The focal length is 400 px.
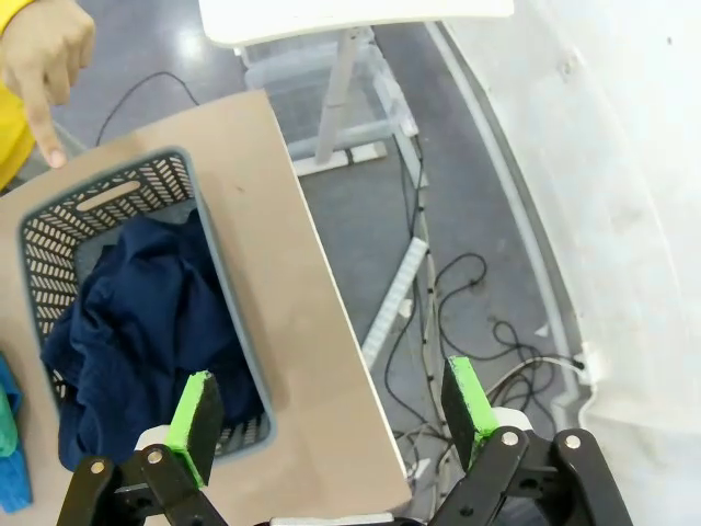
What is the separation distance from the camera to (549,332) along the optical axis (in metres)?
1.47

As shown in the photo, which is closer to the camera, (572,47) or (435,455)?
(572,47)

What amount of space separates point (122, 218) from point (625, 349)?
1487mm

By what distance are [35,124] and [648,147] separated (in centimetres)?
128.4

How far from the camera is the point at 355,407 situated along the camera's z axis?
1.545 feet

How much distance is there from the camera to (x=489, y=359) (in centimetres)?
142.1

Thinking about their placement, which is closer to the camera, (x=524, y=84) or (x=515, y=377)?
(x=524, y=84)

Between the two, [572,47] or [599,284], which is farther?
[599,284]

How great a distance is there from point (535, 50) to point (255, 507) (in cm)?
150.3

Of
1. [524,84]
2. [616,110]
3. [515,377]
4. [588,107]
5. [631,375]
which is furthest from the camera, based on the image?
[515,377]

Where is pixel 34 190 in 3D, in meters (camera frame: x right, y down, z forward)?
(-0.463, -0.125, 0.444)

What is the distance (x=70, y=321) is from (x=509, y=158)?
1.60m

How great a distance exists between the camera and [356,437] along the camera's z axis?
0.47 m

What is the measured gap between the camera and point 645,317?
40.98 inches

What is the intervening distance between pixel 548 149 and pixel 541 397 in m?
0.96

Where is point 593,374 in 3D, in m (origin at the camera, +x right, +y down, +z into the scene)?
(0.949, 0.387, 1.329)

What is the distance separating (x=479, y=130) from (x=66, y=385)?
1661mm

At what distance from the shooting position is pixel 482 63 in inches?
57.19

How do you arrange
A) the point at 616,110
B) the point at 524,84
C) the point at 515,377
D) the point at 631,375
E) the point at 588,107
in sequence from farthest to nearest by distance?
the point at 515,377, the point at 524,84, the point at 631,375, the point at 588,107, the point at 616,110

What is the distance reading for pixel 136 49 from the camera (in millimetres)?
1421

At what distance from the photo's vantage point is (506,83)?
1.37 metres

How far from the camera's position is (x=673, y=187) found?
2.688 ft

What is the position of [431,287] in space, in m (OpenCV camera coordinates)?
(0.293, 0.045, 1.432)
